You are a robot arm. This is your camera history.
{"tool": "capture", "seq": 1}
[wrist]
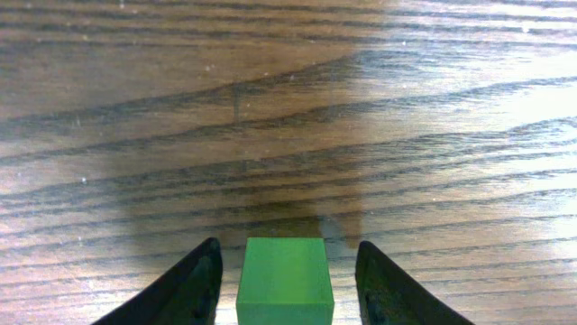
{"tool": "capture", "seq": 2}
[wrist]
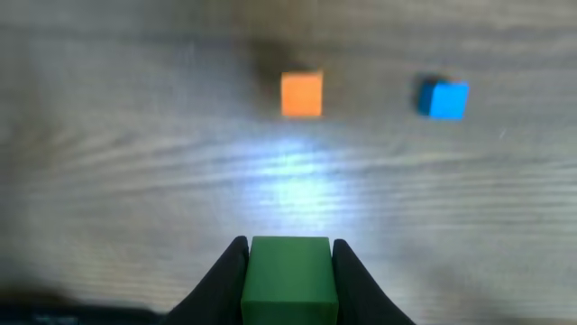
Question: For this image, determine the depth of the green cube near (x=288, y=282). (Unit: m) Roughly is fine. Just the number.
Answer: 0.08

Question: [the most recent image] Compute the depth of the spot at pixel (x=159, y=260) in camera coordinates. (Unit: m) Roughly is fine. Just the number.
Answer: 0.31

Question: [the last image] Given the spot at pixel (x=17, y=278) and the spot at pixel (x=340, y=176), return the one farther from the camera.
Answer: spot at pixel (x=17, y=278)

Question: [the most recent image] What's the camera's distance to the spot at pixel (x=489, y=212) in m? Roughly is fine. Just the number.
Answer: 0.29

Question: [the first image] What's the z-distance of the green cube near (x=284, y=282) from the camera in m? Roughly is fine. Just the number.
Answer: 0.08

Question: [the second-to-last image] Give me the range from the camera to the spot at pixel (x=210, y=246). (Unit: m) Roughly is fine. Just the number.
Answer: 0.08

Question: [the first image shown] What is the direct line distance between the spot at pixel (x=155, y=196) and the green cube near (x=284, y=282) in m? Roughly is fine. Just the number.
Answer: 0.05

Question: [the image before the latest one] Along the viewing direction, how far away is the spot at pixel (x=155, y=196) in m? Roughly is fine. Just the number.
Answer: 0.09

